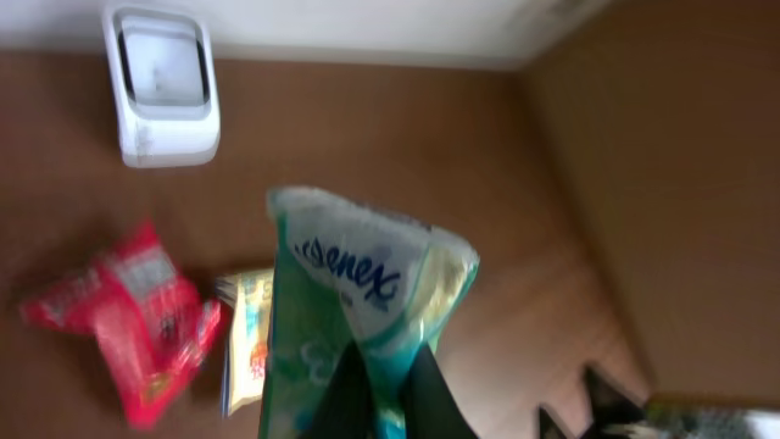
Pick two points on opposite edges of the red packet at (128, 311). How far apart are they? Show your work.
Real size ≈ 13.1 cm
Endpoints: (87, 270), (193, 376)
Size in pixels = √((193 − 87)² + (376 − 270)²) = 150 px
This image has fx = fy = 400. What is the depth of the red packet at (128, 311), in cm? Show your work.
Depth = focal length × real size / size in pixels = 400 × 13.1 / 150 = 34.9 cm
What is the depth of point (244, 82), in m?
0.52
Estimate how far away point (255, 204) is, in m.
0.48
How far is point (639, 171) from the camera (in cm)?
83.7
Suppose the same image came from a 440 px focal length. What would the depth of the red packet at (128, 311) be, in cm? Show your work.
Depth = focal length × real size / size in pixels = 440 × 13.1 / 150 = 38.4 cm
